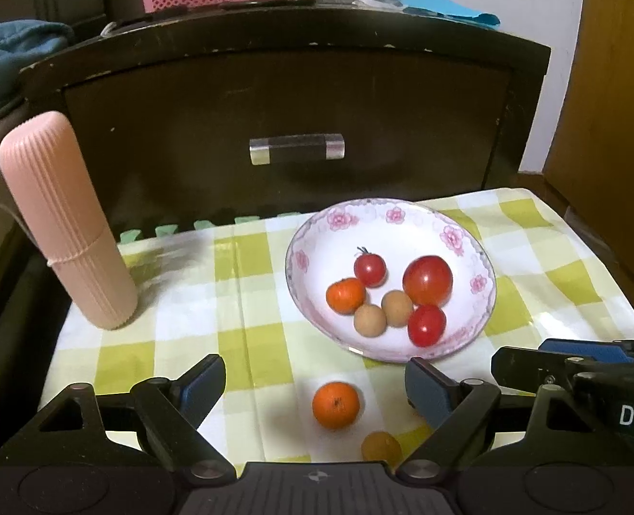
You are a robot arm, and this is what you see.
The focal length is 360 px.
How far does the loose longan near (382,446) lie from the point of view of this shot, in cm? ~20.8 cm.
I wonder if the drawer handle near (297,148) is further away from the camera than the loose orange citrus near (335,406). Yes.
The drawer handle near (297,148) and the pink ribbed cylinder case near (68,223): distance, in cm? ~21.4 cm.
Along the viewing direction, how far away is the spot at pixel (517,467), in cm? ~5.1 cm.
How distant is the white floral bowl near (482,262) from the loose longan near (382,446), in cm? ~18.9 cm.
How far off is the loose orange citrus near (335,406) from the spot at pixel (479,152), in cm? ~32.4 cm.
